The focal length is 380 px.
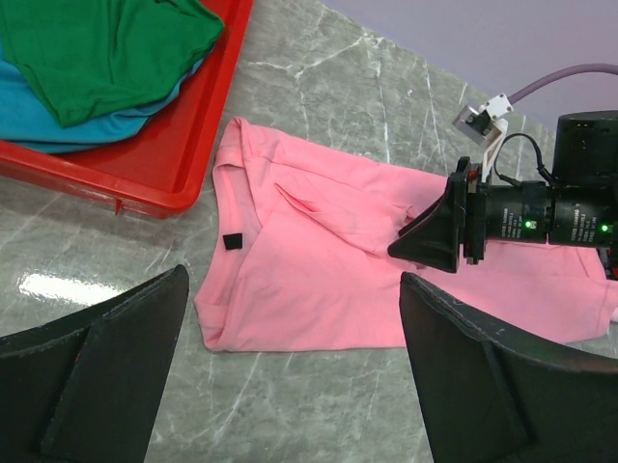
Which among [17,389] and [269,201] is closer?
[17,389]

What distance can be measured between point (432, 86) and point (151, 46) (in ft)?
1.418

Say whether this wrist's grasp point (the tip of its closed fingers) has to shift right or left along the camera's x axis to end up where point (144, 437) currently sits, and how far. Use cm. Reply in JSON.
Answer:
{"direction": "left", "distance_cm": 4.3}

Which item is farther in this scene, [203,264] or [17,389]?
[203,264]

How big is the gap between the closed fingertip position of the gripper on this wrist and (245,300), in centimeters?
21.9

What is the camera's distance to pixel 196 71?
0.421 metres

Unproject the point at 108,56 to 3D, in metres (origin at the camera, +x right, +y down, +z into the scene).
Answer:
(-0.186, -0.166, 0.349)

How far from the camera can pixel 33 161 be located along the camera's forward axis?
263mm

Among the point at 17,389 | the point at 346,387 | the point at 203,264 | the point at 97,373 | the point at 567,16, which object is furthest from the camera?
the point at 567,16

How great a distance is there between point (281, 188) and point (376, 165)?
145 mm

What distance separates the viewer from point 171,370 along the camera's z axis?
326 mm

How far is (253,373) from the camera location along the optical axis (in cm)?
35.5

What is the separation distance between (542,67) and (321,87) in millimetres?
393

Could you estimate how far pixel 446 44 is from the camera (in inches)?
23.73

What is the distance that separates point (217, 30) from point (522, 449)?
46.8 cm

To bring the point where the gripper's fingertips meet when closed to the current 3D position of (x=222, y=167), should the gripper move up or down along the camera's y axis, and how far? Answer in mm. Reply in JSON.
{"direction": "up", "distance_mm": 88}

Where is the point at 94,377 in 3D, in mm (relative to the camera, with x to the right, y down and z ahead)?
(-48, 33, 85)

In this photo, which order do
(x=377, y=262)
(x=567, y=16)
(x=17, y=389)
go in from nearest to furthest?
(x=17, y=389)
(x=377, y=262)
(x=567, y=16)

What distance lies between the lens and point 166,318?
127 mm

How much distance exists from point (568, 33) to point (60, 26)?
66.1cm

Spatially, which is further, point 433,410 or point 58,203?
point 58,203

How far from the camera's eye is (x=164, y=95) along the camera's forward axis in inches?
14.03

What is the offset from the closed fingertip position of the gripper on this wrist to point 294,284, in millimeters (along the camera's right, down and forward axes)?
(-7, 34, 241)

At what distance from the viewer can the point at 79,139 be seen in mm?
320

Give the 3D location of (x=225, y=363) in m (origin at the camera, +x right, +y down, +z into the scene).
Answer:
(-0.076, 0.119, 0.347)

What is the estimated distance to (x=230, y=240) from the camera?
14.92 inches

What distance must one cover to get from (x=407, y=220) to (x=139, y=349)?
0.417 meters
